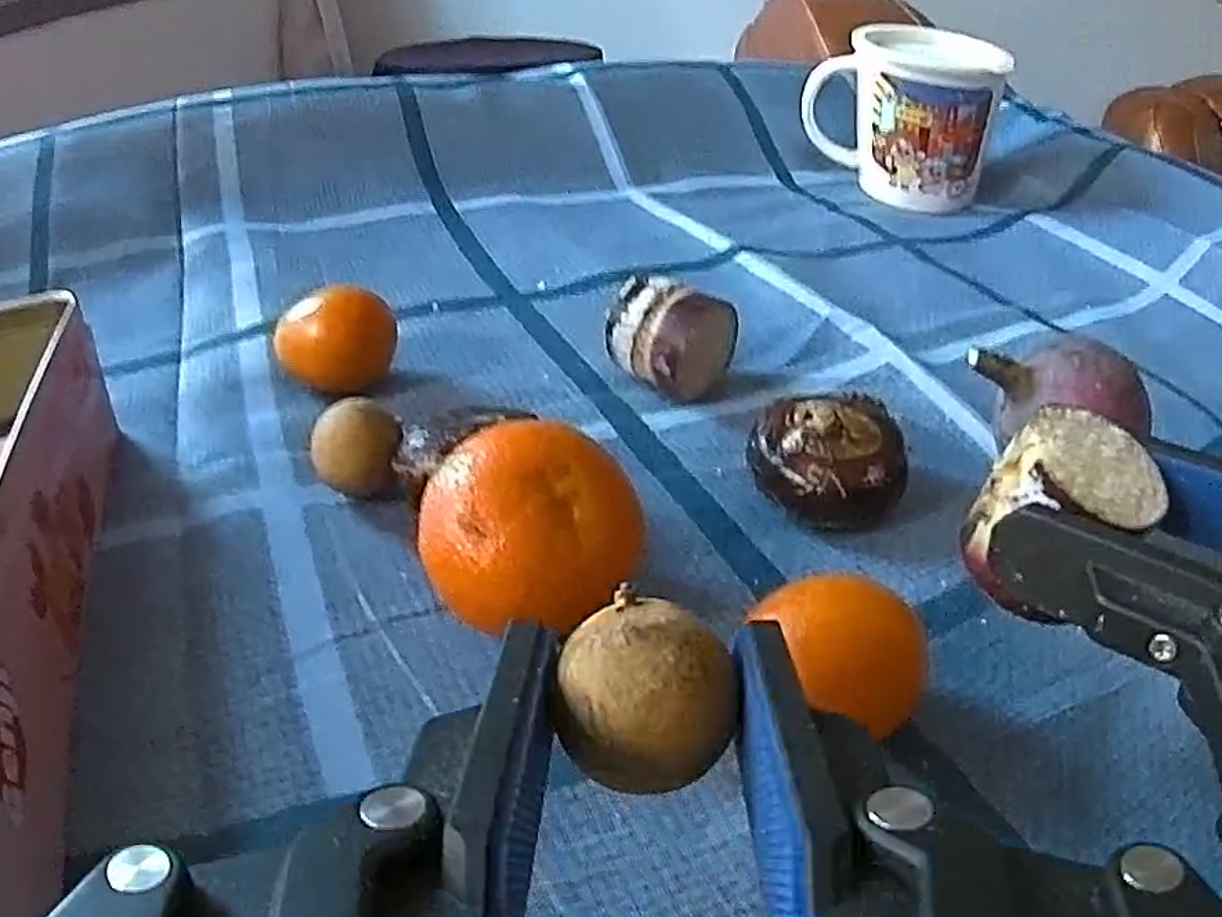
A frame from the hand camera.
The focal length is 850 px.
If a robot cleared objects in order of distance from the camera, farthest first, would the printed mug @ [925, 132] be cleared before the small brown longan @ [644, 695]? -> yes
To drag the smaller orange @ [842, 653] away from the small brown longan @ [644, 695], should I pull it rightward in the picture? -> yes
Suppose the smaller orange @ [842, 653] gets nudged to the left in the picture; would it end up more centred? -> yes
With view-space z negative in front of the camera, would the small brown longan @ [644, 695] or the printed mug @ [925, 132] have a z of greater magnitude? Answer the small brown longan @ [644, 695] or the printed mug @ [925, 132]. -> the printed mug
